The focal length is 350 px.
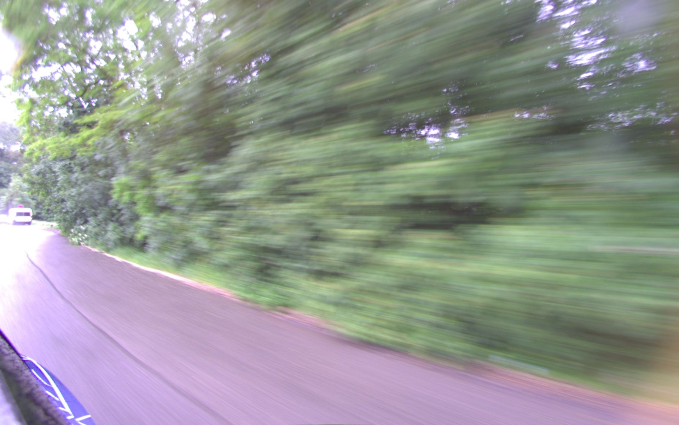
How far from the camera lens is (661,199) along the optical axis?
275 cm

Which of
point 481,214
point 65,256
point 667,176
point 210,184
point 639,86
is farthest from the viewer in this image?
point 65,256

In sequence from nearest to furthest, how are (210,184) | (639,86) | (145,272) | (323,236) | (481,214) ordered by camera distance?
(639,86)
(323,236)
(481,214)
(210,184)
(145,272)

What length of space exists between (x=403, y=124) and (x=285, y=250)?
2513 millimetres

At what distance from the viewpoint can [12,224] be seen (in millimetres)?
52114

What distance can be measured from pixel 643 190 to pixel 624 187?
18cm

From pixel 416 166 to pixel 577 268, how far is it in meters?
1.55

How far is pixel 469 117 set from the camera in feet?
12.0

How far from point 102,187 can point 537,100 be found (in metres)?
14.1

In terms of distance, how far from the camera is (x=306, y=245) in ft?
15.6

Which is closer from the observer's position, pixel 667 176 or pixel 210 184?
pixel 667 176

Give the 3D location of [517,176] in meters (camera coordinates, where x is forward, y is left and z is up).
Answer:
(3.14, -1.63, 0.30)

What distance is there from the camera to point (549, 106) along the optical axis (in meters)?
3.04

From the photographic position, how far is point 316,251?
15.7 ft

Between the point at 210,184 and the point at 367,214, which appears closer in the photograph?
the point at 367,214

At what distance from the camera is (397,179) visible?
3897 millimetres

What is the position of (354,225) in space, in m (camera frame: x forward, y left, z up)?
(4.06, -0.24, -0.16)

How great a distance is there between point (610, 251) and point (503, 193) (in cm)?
89

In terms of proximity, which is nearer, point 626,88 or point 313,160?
point 626,88

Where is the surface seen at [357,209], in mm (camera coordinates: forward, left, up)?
(4431, -288, 22)

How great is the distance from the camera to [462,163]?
10.0 ft

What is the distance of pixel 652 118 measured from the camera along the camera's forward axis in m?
4.50

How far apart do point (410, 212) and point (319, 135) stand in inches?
61.1
